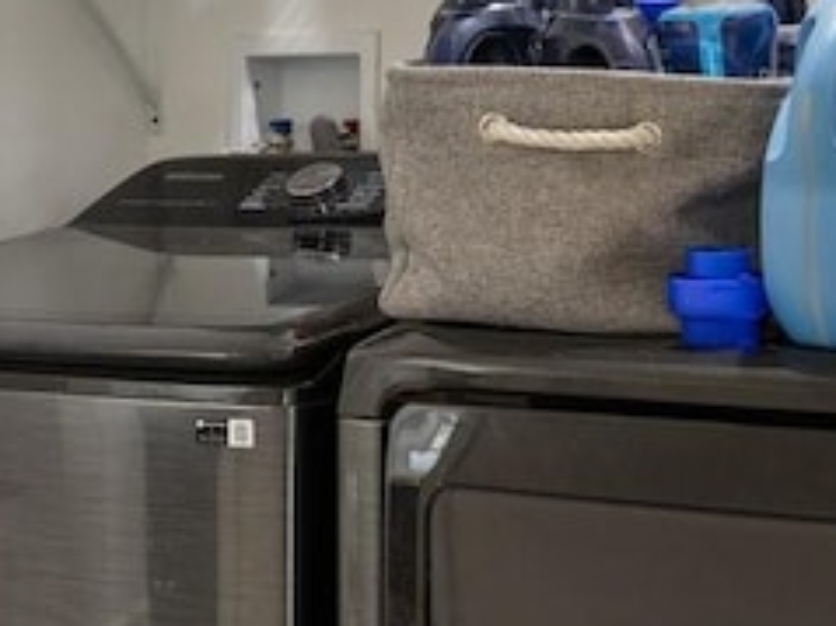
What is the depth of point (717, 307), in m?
1.341
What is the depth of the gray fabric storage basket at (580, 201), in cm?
141.3
